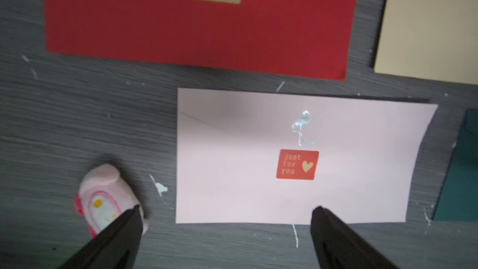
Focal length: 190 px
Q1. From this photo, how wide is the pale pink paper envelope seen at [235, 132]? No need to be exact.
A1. approximately 11 centimeters

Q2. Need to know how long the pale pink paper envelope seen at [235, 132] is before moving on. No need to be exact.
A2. approximately 22 centimeters

